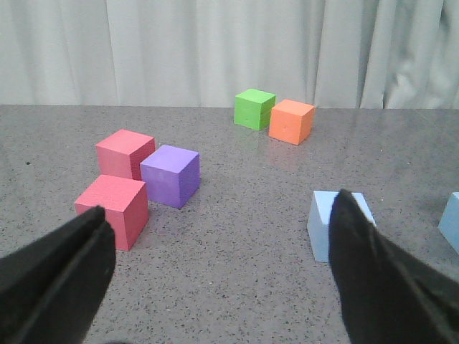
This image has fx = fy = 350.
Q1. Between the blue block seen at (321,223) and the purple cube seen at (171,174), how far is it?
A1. Straight line: 19.8cm.

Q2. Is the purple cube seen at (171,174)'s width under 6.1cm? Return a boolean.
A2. False

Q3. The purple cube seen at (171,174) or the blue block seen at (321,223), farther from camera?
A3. The purple cube lies farther out.

